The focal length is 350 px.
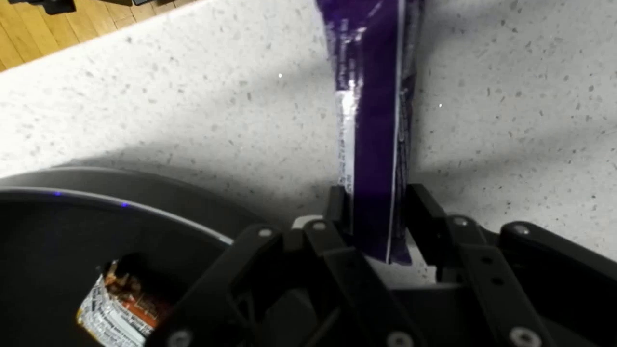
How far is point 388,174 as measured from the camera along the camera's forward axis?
153 mm

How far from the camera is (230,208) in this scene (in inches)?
5.98

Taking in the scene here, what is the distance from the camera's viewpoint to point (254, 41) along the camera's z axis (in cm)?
16.1

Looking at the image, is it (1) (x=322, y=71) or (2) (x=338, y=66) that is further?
(1) (x=322, y=71)

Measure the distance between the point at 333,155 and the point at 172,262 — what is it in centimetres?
11.2

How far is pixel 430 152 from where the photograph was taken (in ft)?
0.597

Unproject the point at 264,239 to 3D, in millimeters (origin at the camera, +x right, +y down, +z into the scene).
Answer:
(-16, 23, 117)

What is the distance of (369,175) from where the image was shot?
0.154 m

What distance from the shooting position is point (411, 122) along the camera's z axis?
6.92 inches

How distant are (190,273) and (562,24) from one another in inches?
8.96

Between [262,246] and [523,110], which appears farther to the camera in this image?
[523,110]

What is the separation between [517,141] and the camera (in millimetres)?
180

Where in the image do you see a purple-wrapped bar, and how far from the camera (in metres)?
(371, 100), 0.142 metres

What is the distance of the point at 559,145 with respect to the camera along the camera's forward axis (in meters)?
0.181

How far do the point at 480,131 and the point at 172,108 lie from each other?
15.4cm

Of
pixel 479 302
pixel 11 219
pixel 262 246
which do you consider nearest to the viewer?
pixel 479 302

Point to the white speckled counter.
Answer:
(506, 97)

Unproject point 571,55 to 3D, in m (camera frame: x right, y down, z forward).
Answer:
(0.121, -0.053, 0.164)
